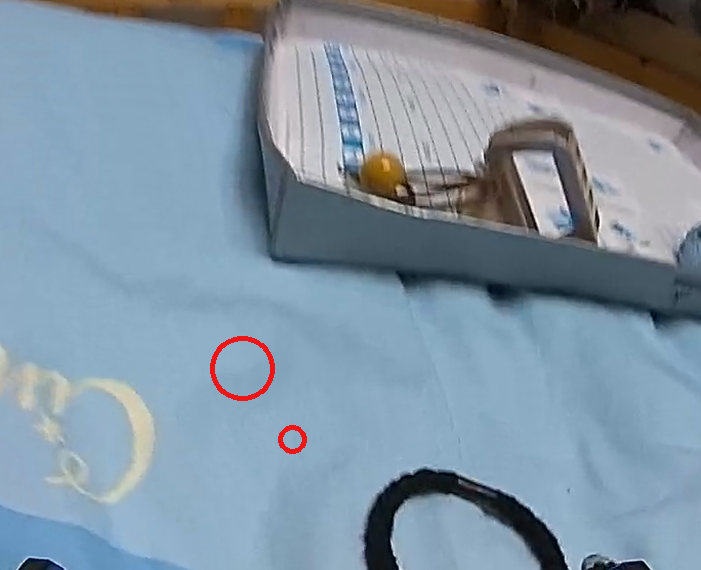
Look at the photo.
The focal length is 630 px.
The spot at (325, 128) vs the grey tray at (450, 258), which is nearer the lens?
The grey tray at (450, 258)
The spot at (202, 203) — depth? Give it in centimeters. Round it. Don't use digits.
Twenty-five centimetres
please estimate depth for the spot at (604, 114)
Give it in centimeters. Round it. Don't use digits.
Forty-seven centimetres
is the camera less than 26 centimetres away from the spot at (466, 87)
No
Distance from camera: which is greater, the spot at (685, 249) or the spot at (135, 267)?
The spot at (685, 249)
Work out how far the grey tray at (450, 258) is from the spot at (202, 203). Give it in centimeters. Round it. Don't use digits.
Ten centimetres
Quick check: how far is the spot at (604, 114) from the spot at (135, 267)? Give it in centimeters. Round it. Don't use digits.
Forty centimetres
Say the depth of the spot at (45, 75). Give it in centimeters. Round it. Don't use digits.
Twenty-six centimetres
